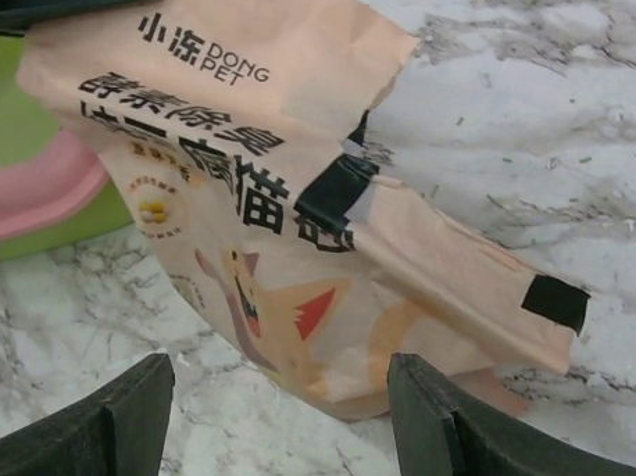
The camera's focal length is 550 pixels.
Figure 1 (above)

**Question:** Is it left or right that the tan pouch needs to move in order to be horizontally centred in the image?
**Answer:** Right.

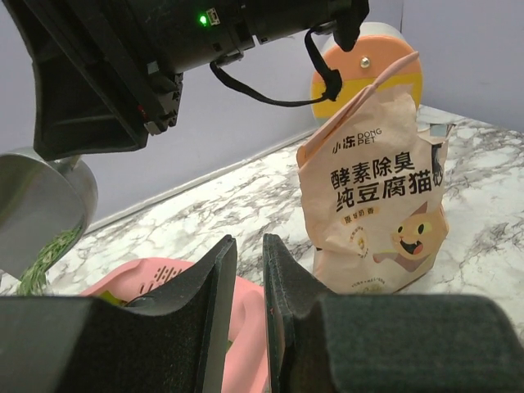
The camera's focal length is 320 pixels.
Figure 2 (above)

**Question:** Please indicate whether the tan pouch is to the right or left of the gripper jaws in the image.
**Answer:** Right.

